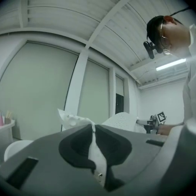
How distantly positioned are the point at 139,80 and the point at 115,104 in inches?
82.13

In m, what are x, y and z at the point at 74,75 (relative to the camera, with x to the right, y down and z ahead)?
(-0.426, -0.418, 0.978)

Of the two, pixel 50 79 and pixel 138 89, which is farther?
pixel 138 89

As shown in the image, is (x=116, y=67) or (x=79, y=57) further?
(x=116, y=67)

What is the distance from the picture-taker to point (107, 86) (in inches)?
63.91

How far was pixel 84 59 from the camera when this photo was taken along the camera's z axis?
1153mm

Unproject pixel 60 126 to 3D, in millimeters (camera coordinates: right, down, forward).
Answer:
(-649, 496, 828)

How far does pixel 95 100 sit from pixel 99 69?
0.910 m

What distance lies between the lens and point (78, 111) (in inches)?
41.99

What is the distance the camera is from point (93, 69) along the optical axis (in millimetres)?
1445

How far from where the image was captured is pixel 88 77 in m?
1.312

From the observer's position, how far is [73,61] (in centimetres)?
114.4

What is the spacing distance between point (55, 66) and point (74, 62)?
17.97 inches

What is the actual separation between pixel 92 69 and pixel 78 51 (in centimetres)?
58.9

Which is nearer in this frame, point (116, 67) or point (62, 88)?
point (62, 88)

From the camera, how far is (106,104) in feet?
4.921

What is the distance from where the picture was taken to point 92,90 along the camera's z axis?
132.2 cm

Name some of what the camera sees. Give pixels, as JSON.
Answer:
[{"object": "mat", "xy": [122, 120]}]
